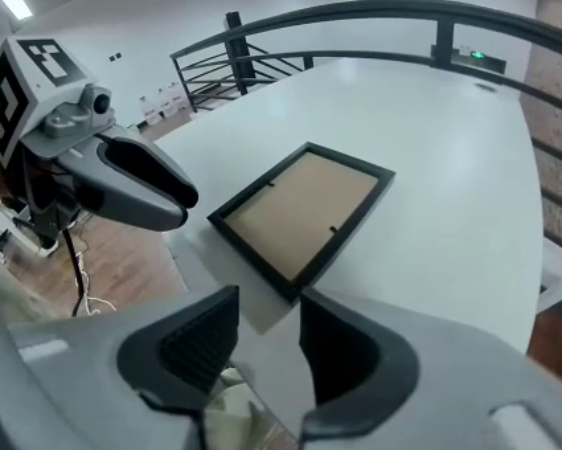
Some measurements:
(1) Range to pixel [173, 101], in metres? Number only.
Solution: 2.781
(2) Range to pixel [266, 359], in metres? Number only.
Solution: 0.120
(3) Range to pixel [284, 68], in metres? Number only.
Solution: 2.971
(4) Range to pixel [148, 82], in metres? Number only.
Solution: 2.362
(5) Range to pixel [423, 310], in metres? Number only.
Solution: 0.119
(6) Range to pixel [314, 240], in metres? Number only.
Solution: 0.161
